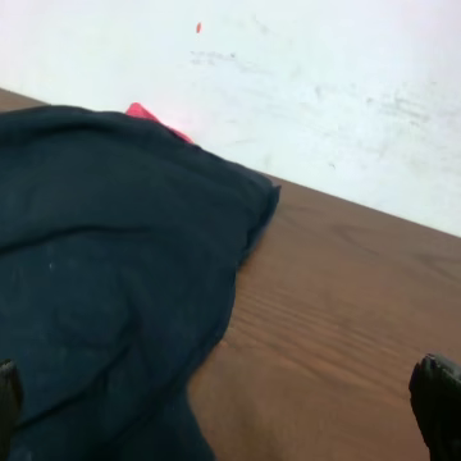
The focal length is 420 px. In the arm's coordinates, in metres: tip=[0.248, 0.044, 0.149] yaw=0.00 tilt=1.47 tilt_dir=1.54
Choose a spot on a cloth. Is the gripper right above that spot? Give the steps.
Cloth: at (151, 404)
Spot straight below the gripper: below the image
Offset right in the image ≈ -0.003 m
Offset up in the image ≈ 0.083 m
Image right, in the arm's axes = (cos(yaw), sin(yaw)) = (cos(0.00), sin(0.00)) = (1.000, 0.000)
Image up, in the arm's axes = (-sin(yaw), cos(yaw)) = (0.000, 1.000)
Move = offset right × image right + offset up × image up = -0.003 × (1.000, 0.000) + 0.083 × (0.000, 1.000) = (-0.003, 0.083) m
Target = tip + move = (0.248, 0.044) + (-0.003, 0.083) = (0.245, 0.127) m
Length of the move = √((-0.003)² + 0.083²) = 0.083 m
Lined up (within 0.02 m)? 0.083 ≥ 0.02, so no
